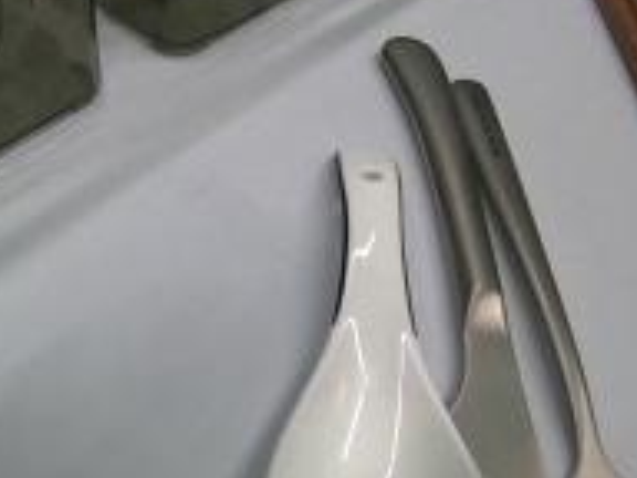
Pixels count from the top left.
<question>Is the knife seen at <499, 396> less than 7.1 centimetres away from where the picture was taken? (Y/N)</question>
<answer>N</answer>
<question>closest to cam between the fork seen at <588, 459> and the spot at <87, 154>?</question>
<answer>fork seen at <588, 459></answer>
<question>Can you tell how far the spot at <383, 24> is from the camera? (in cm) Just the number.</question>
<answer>25.7</answer>
